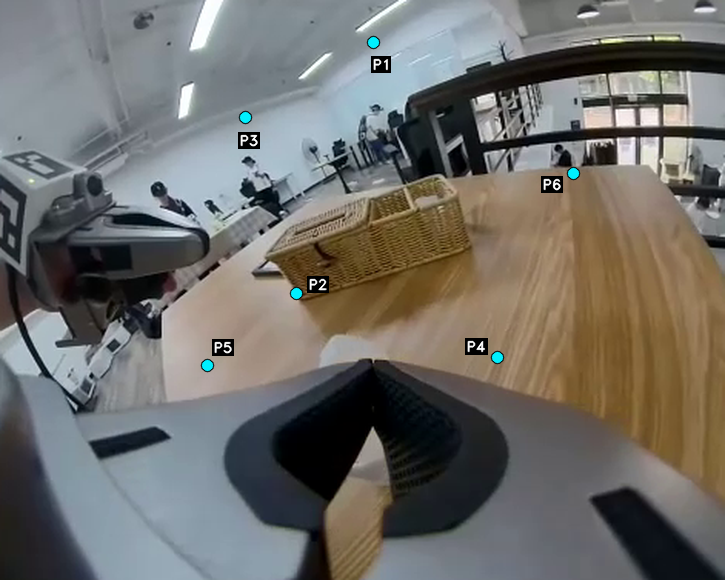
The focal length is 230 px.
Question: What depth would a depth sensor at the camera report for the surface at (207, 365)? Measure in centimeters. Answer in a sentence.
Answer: It's 38.5 cm away.

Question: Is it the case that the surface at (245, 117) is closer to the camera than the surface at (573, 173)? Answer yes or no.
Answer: No

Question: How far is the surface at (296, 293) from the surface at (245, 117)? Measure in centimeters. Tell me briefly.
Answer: 738.0 cm or so.

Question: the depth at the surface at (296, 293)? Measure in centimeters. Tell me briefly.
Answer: 41.2 cm, roughly.

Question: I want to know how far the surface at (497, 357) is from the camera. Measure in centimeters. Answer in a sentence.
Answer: It's 20.6 cm away.

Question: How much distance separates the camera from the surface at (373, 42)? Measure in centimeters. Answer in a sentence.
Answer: I'd estimate 373.4 cm.

